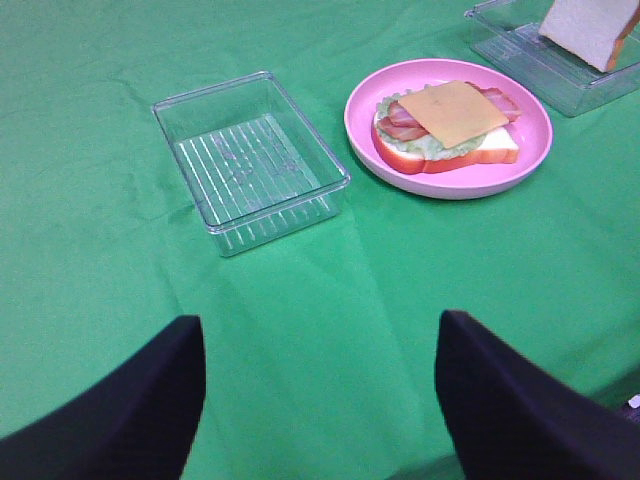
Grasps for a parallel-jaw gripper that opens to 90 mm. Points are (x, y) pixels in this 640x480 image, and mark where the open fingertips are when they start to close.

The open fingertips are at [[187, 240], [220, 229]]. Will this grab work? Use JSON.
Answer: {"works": false, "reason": "off_balance"}

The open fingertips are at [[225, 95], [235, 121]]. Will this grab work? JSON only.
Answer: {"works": true}

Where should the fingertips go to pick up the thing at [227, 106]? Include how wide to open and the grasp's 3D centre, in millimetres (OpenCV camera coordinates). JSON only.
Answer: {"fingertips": [[272, 137], [319, 124]], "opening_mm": 53, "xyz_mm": [-23, -92, 520]}

